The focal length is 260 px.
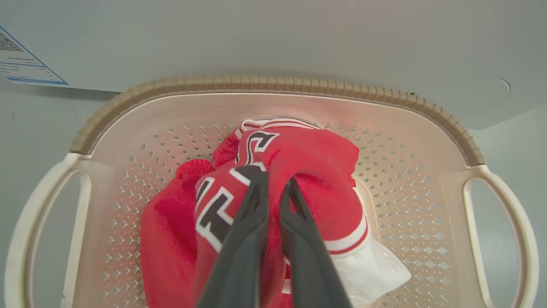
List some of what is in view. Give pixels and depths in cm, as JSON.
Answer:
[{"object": "basket", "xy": [279, 82], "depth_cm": 17.0}]

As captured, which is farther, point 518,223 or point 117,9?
point 117,9

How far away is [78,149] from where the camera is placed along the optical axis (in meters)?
0.147

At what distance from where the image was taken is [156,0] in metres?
0.163

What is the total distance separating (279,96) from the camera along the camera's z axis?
0.174m

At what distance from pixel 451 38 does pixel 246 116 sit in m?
0.154

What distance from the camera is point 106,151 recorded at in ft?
0.533

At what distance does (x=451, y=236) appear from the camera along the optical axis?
158mm

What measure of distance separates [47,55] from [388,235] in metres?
0.322

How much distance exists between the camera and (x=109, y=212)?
16.7 cm

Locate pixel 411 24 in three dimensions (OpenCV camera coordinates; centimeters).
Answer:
(9.0, -8.5, 16.5)

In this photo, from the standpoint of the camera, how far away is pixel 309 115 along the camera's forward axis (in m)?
0.189

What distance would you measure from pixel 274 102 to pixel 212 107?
43 mm

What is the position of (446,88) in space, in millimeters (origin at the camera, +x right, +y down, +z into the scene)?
(167, -63, 245)

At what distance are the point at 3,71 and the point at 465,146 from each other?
1.300 ft

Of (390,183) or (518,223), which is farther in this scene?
(390,183)

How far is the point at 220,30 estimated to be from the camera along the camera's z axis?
0.185 m
